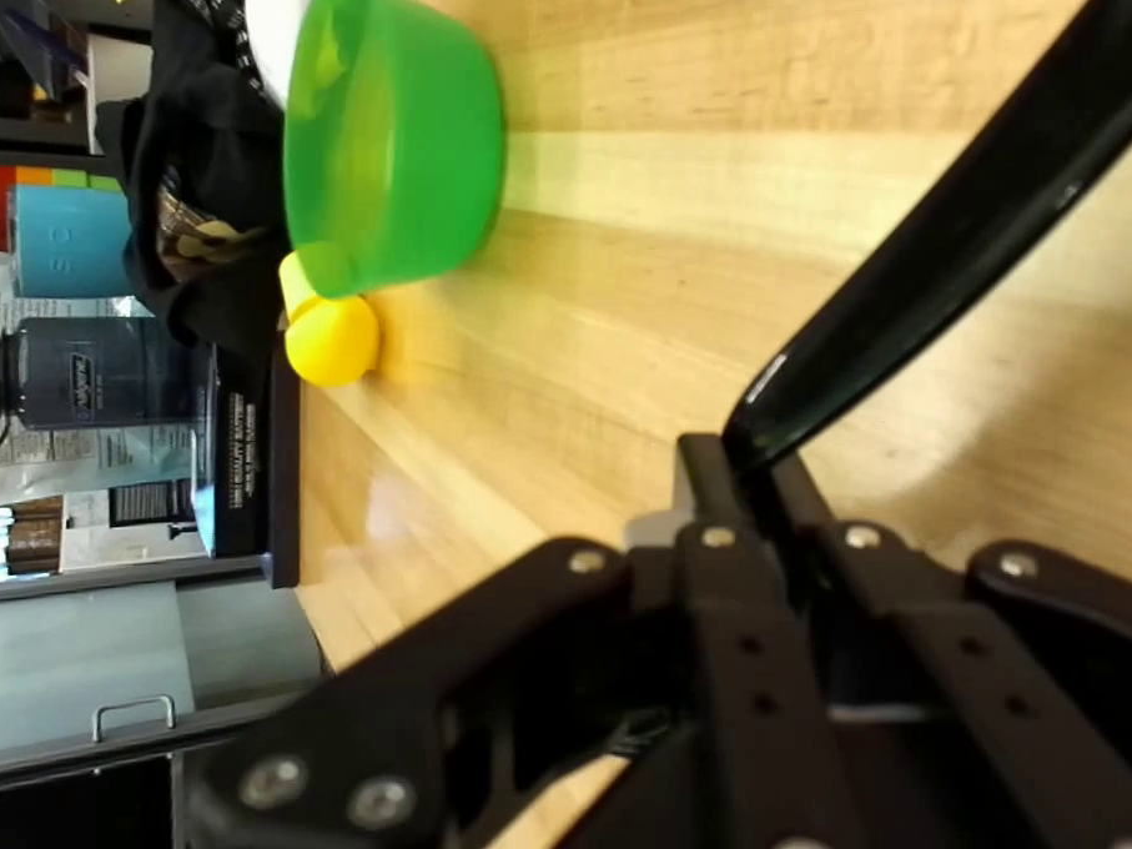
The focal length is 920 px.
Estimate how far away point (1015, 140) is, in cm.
10.4
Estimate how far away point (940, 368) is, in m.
0.170
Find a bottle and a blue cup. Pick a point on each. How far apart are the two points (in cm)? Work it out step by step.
Bottle: pixel (79, 372), depth ~ 69.2 cm
Blue cup: pixel (68, 220), depth ~ 66.7 cm
Difference in the image plane ~ 11.0 cm
Depth difference = 69.2 - 66.7 = 2.5 cm
Distance = sqrt(difference in the image plane**2 + depth difference**2) = sqrt(11.0**2 + 2.5**2) = 11.3 cm
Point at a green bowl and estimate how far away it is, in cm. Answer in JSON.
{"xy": [395, 104], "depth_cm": 29.9}
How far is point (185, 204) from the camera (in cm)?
55.6
